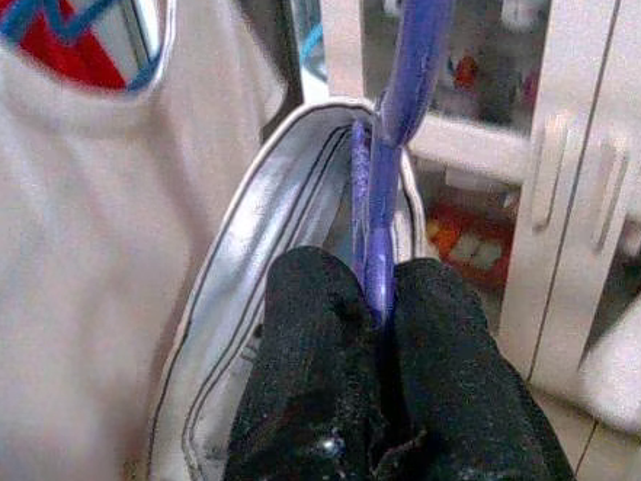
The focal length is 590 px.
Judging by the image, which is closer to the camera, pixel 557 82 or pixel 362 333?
pixel 362 333

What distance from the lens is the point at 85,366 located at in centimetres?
22.8

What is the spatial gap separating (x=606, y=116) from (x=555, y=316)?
31.8 centimetres

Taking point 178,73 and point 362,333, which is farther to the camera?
point 178,73

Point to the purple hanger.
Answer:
[417, 42]

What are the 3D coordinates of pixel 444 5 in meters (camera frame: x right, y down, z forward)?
(0.013, -0.025, 0.062)

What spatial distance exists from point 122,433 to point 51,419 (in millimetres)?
36

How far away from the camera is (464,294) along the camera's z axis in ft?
0.275

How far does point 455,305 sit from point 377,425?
0.021m

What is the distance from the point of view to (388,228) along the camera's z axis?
8.5 centimetres

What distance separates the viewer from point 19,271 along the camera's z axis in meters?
0.202

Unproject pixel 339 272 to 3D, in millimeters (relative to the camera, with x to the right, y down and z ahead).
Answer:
(3, 4, 83)

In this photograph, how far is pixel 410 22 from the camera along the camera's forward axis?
6.3 cm

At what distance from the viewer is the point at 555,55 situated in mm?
629

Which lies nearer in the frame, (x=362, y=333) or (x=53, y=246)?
(x=362, y=333)

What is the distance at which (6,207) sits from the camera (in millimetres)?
198

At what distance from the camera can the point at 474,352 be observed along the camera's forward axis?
0.230 ft
